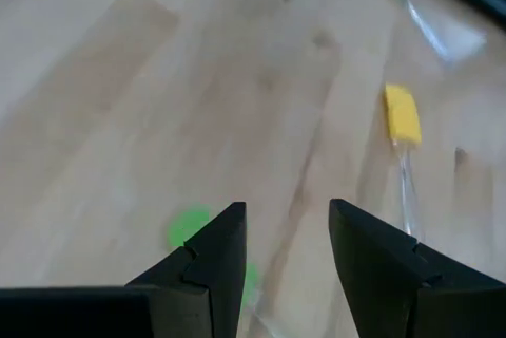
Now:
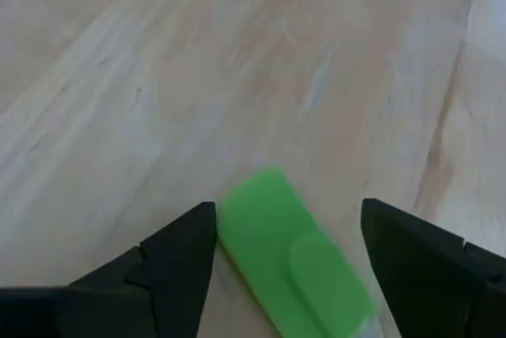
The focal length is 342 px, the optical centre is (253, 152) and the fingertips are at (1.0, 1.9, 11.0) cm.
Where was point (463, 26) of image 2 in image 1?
[321, 107]
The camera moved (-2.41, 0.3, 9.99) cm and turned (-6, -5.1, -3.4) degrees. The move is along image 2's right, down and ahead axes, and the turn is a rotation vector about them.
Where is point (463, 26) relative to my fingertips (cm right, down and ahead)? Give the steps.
Same point in image 1: (321, 107)
Lens distortion: small
Without the rotation = (321, 107) rotated by (6, 5.1, 3.4) degrees = (359, 74)
Shift in x = 359 - 463 = -104 px
Pixels from centre = 359 - 253 = 106 px
Depth = (focal length * move right - pixels from centre * move ahead) / shift = (342 * (-2.41) - 106 * 9.99) / (-104) = (-824.22 - 1058.94) / (-104) = -1883.16 / (-104) = 18.1 cm
Right of the camera = (x - centre x) * depth / focal length = (463 - 253) * 18.1 / 342 = 11.1 cm
Down from the camera = (y - centre y) * depth / focal length = (26 - 152) * 18.1 / 342 = -6.7 cm
From the fingertips = (right, down, depth) - fingertips = (11.1, -6.7, 18.1) - (1.0, 1.9, 11.0) = (10.1, -8.6, 7.1) cm
Would the fingertips close on that exact spot? no
